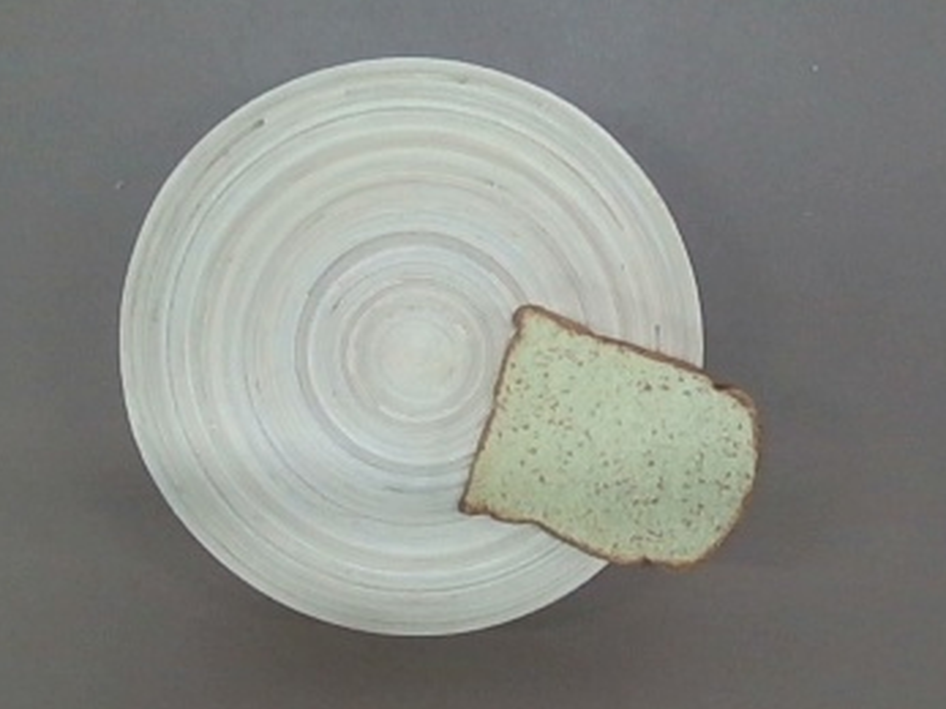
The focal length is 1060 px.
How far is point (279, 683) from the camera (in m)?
0.632
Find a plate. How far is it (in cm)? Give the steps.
Location: (333, 314)
Edge pixels: (274, 597), (521, 84)
Apparent size = √((521 - 274)² + (597 - 84)²) = 569 px
Actual size ≈ 30.2 cm
Depth = focal length × actual size / apparent size = 1060 × 30.2 / 569 = 56.3 cm
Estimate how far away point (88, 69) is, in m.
0.552
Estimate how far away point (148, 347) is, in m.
0.548
